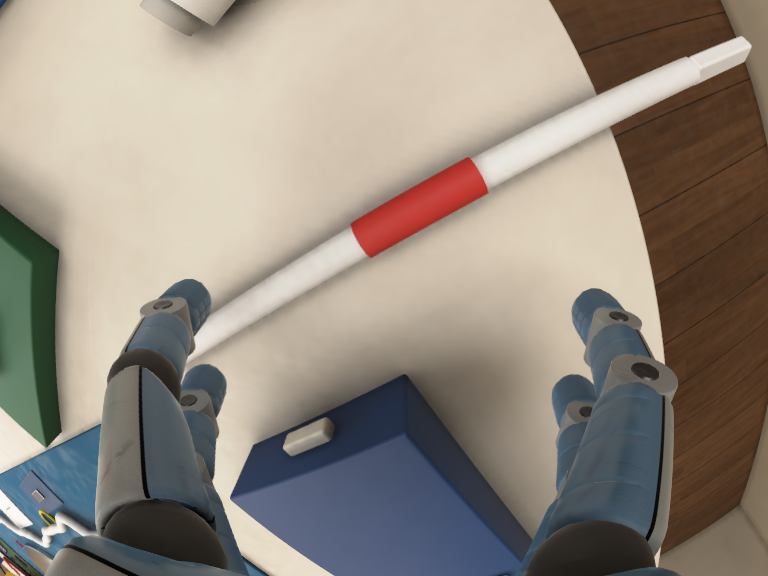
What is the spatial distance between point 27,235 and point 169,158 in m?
0.135

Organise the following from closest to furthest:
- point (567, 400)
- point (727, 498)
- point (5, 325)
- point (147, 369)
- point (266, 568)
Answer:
point (147, 369)
point (567, 400)
point (5, 325)
point (266, 568)
point (727, 498)

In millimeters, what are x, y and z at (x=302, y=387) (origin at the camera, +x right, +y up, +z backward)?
(-47, -58, -210)

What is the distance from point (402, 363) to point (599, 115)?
0.159m

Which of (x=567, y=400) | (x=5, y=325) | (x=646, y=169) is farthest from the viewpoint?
(x=646, y=169)

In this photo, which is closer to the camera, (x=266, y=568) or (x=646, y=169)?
(x=266, y=568)

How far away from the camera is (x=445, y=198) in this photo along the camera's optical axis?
15.3 centimetres

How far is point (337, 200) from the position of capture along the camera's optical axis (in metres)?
0.172

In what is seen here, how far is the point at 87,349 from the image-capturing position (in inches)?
8.33

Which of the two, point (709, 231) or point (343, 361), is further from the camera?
point (709, 231)

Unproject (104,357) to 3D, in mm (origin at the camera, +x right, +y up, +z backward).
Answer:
(-198, -49, -213)

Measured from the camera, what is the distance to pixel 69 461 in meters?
0.260

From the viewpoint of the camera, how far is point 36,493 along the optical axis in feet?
0.967

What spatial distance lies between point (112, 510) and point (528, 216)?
18.4cm

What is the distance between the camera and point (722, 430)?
1.184 meters

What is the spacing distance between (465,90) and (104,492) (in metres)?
0.182

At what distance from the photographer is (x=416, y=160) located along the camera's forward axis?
0.164 meters

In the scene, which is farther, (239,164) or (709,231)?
(709,231)

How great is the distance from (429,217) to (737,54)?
20.9 centimetres

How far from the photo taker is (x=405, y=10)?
139mm

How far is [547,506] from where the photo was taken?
246 mm

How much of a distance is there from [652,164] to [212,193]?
43.99 inches

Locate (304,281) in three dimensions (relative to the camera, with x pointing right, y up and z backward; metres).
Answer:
(-0.036, 0.003, -0.170)
